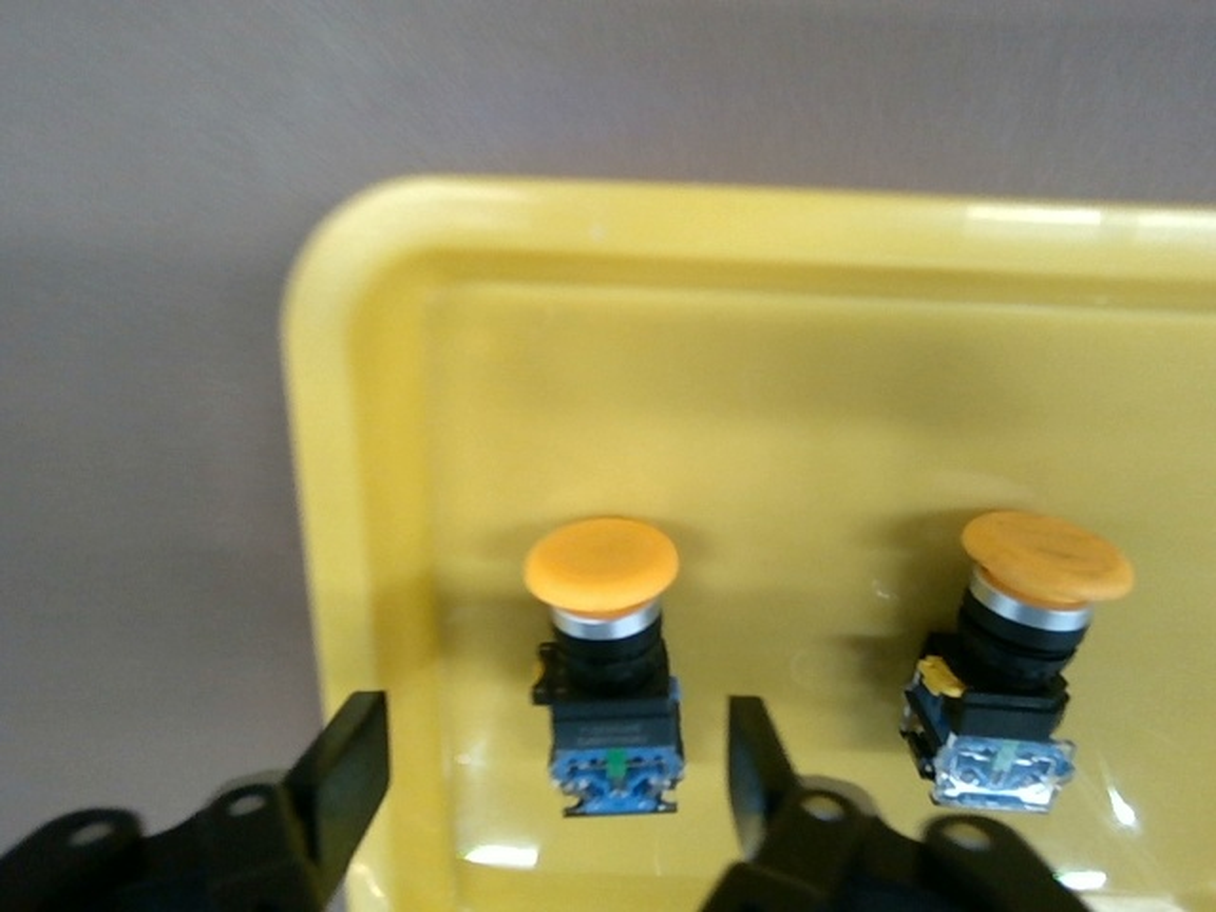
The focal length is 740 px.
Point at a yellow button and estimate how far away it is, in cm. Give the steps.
Position in the image: (597, 569)
Endpoints: (525, 569), (677, 569)
Span in pixels = 677 - 525 = 152 px
Real span ≈ 3.8 cm
Distance from the camera = focal length * real span / span in pixels = 740 * 3.8 / 152 = 18.5 cm
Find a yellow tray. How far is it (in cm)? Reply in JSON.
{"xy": [804, 380], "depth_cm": 19.2}
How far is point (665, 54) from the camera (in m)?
0.168
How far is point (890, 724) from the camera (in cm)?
22.8
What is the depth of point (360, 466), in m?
0.175
